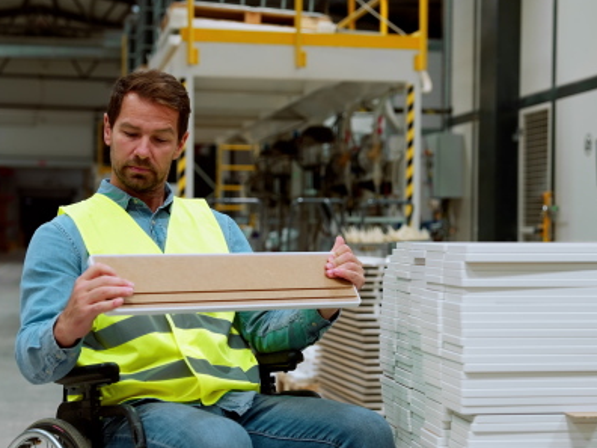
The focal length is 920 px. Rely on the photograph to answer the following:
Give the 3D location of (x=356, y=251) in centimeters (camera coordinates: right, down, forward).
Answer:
(44, 20, 689)

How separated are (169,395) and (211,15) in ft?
20.3

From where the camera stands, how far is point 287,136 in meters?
12.4

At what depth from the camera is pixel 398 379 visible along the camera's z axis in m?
2.71

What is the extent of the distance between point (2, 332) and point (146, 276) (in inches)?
332

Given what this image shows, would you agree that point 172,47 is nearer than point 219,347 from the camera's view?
No

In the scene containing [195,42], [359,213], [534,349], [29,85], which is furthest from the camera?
[29,85]

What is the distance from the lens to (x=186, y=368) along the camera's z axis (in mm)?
2378

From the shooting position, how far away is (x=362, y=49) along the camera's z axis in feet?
25.4

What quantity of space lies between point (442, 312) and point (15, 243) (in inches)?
1448

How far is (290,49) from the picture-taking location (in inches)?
301

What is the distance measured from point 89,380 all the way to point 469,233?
1136 centimetres

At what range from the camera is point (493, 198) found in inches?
465

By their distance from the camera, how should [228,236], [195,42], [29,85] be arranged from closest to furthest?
[228,236], [195,42], [29,85]

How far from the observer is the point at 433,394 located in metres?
2.39

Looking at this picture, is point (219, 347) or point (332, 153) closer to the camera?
point (219, 347)

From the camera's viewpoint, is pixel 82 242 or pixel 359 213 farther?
pixel 359 213

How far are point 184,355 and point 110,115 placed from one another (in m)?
0.68

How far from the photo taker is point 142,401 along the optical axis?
2351mm

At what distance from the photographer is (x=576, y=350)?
2241 millimetres

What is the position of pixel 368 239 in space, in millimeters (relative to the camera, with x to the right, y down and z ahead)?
(530, 114, 6941)

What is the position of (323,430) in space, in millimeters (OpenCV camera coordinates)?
(62, 518, 2301)

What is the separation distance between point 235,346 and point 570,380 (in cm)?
91
